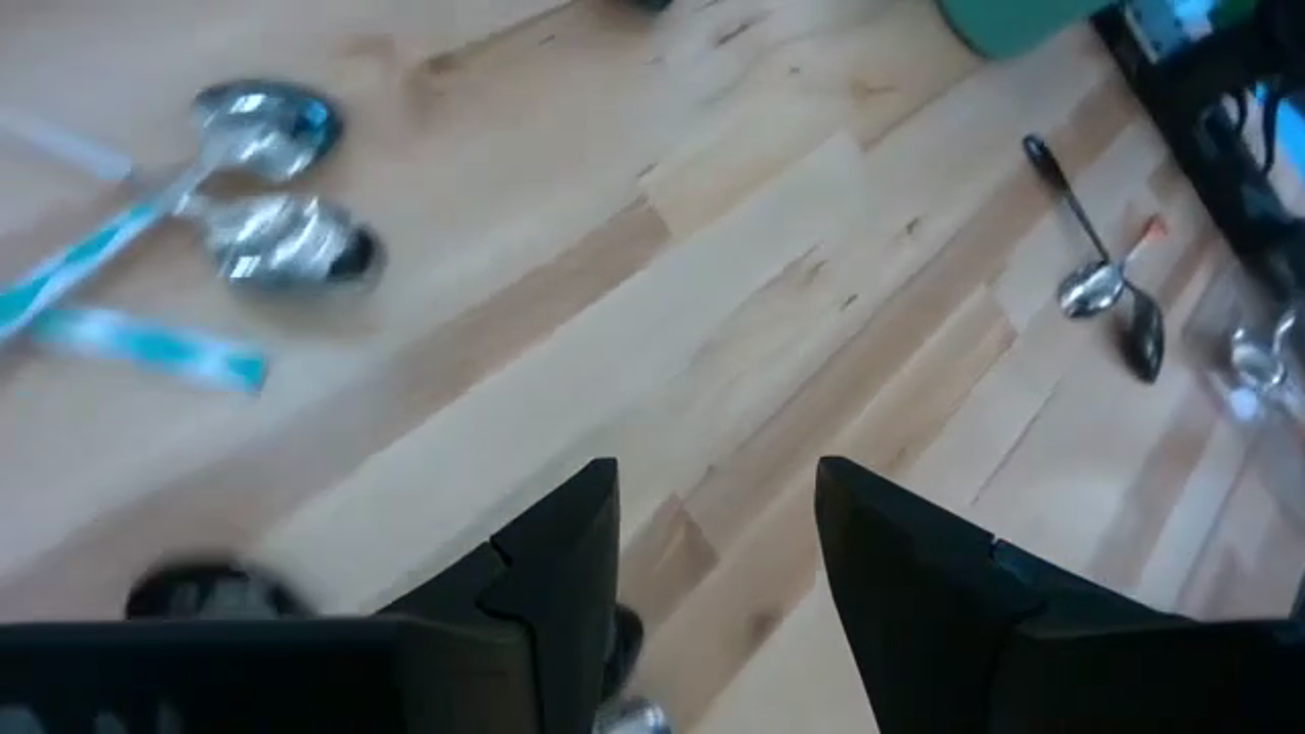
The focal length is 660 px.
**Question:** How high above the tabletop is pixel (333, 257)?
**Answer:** 1.5 in

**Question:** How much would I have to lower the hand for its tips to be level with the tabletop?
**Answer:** 7.2 in

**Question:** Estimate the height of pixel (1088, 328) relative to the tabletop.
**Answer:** 0.0 in

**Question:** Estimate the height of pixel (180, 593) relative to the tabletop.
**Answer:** 1.1 in

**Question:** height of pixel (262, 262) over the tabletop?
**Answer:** 1.1 in

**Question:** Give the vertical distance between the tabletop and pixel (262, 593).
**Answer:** 1.0 in

